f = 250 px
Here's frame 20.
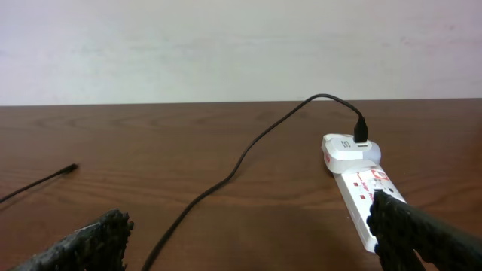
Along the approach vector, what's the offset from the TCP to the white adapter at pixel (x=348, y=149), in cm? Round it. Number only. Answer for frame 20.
21
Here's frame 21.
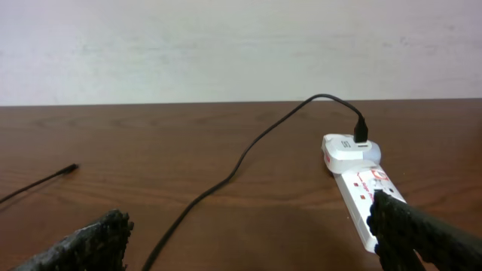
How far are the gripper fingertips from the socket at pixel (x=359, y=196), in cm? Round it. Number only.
24
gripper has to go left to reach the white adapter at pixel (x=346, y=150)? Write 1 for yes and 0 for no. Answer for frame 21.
0
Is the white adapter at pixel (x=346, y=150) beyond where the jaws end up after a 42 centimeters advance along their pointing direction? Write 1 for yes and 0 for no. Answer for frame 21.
0
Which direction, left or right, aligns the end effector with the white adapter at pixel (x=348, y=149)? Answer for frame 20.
right
